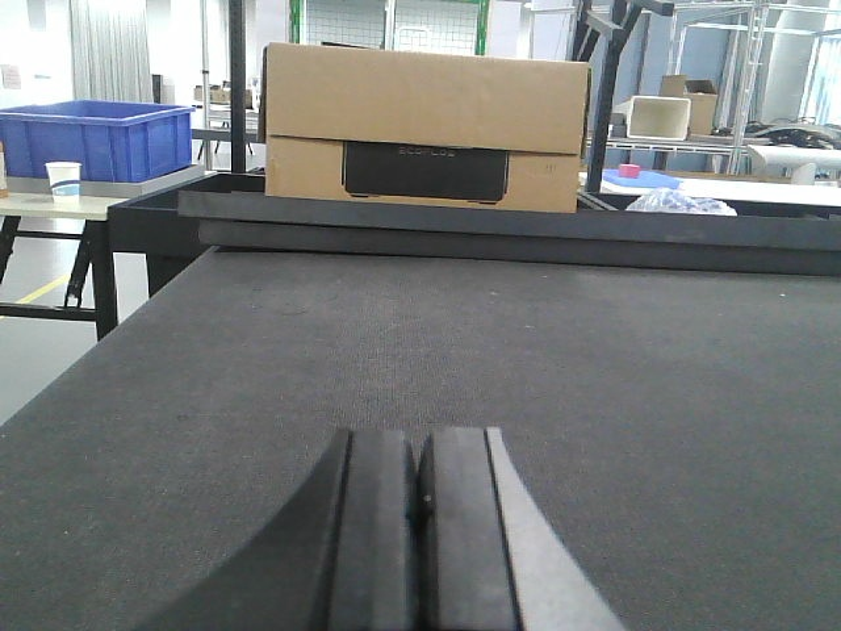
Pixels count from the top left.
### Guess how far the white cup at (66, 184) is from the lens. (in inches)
The depth is 54 inches.

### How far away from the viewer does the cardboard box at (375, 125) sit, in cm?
It's 92 centimetres away.

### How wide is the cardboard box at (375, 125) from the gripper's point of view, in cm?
Probably around 21 centimetres.

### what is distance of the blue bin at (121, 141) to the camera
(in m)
That's 1.44 metres.

